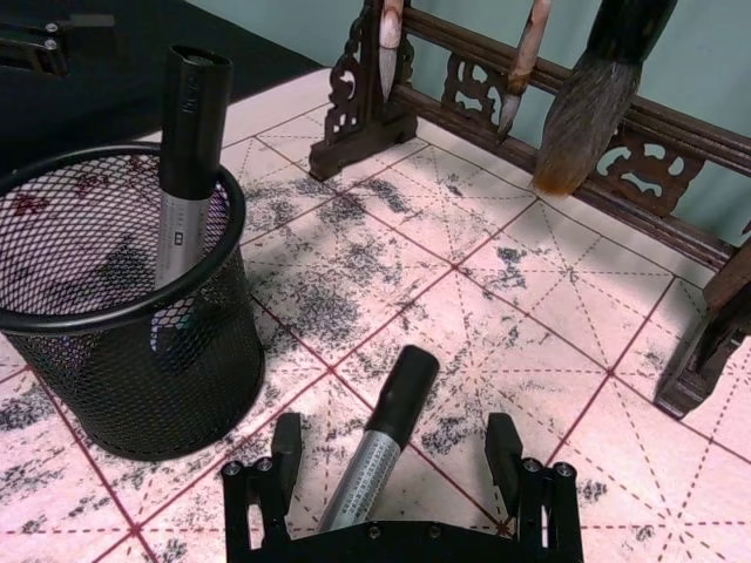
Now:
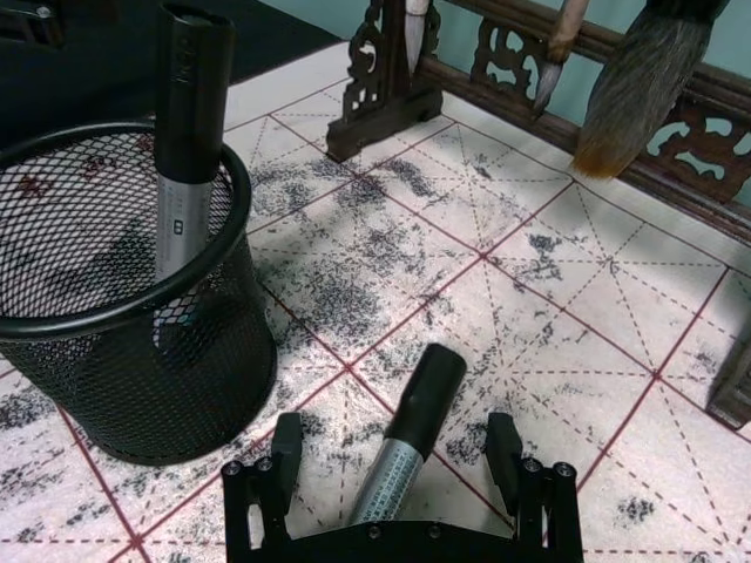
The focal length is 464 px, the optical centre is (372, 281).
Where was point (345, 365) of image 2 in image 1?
[328, 367]
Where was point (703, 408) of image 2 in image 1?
[651, 401]
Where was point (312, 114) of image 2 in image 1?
[296, 136]
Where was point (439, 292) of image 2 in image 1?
[414, 300]
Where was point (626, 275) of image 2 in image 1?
[584, 283]
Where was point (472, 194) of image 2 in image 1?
[445, 210]
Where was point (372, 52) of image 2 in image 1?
[351, 80]
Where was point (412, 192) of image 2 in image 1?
[389, 209]
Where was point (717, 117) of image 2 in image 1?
[653, 143]
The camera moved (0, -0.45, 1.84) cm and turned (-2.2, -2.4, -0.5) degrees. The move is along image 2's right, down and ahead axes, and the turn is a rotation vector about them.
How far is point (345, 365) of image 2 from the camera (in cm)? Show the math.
Match in image 1: (328, 367)
Lens distortion: small
Without the rotation = (328, 367) rotated by (2.2, 2.4, 0.5) degrees = (347, 348)
Parallax in y = 348 - 365 = -17 px
Pixels from centre = 348 - 281 = 67 px
Depth = (focal length * move down - pixels from centre * move ahead) / parallax = (464 * (-0.45) - 67 * 1.84) / (-17) = (-208.8 - 123.28) / (-17) = -332.08 / (-17) = 19.5 cm
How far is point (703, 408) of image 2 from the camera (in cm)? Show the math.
Match in image 1: (651, 401)
Lens distortion: small
Without the rotation = (651, 401) rotated by (2.2, 2.4, 0.5) degrees = (674, 388)
Parallax in x = 674 - 703 = -29 px
Pixels from centre = 674 - 372 = 302 px
Depth = (focal length * move right - pixels from centre * move ahead) / parallax = (464 * 0 - 302 * 1.84) / (-29) = (0 - 555.68) / (-29) = -555.68 / (-29) = 19.2 cm
